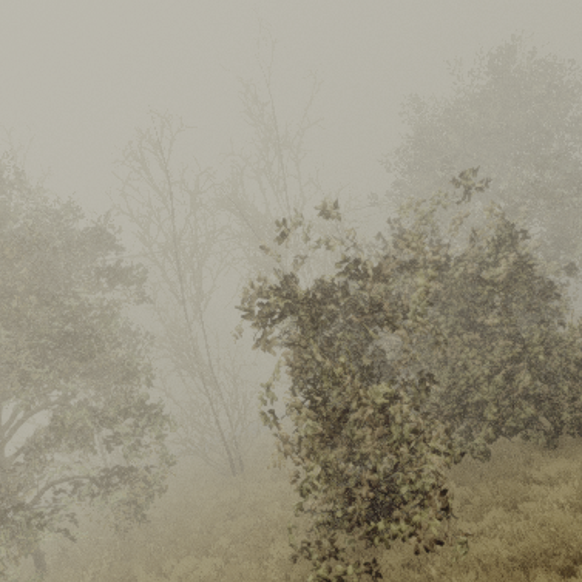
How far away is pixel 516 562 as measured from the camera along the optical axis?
693 centimetres

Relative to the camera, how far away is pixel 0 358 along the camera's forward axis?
38.2ft

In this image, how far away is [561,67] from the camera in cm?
2197

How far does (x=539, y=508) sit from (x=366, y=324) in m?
4.23

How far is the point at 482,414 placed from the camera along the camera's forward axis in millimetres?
10642

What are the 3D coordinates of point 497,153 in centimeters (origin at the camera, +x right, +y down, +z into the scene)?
(956, -632, 2304)

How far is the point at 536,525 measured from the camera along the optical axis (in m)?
7.78

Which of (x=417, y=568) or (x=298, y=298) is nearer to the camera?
(x=298, y=298)

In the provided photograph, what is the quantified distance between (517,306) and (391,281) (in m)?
4.23

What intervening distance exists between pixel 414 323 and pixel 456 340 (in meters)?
4.08

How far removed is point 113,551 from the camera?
41.4 feet

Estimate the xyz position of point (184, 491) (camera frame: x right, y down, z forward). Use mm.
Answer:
(-4038, 7626, 18554)

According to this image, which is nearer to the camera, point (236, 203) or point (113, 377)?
point (113, 377)

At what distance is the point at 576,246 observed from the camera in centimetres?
2085

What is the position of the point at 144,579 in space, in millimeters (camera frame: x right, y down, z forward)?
(-3080, 6073, 10249)

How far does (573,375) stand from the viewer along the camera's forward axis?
10.2m

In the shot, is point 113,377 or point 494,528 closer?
point 494,528

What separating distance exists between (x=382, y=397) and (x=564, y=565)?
129 inches

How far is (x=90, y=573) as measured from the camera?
39.5 feet

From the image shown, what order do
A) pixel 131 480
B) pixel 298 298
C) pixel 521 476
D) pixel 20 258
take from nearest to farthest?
1. pixel 298 298
2. pixel 521 476
3. pixel 20 258
4. pixel 131 480

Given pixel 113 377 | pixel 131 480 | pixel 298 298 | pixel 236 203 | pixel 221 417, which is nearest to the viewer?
pixel 298 298

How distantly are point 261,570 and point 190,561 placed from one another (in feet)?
8.81
